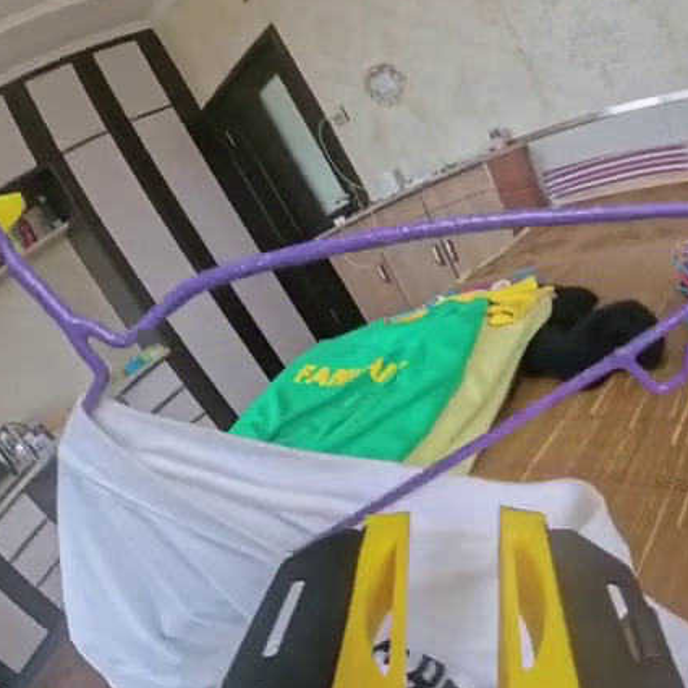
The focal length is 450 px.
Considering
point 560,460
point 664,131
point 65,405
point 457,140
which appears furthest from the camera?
point 65,405

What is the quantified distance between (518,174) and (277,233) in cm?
239.4

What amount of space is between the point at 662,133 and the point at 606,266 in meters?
1.360

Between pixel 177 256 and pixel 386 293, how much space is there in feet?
6.096

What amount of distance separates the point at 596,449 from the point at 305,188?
3739mm

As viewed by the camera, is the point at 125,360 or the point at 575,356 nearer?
the point at 575,356

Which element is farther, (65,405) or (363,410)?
(65,405)

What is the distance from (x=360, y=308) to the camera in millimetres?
3255

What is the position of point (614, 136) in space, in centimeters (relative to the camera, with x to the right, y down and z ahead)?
(125.1, -116.9, 203.0)

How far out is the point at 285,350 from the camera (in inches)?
165.34

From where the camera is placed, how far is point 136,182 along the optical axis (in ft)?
12.121

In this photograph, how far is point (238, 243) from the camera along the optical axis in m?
4.127

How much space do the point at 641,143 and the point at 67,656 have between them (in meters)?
4.605

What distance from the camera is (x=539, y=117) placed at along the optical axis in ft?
7.472

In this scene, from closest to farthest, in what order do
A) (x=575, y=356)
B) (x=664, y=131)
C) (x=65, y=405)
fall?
(x=575, y=356) < (x=664, y=131) < (x=65, y=405)

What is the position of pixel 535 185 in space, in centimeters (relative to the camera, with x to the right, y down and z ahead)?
(97.9, -93.6, 239.1)

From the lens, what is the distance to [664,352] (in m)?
0.598

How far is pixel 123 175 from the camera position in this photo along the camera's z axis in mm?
3637

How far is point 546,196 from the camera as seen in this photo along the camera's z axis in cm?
241.5

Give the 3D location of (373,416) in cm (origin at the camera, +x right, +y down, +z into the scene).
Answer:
(4.2, 10.6, 67.1)

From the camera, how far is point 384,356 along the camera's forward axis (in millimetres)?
987

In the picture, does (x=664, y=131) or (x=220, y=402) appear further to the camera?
(x=220, y=402)

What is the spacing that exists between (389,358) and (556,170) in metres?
1.989
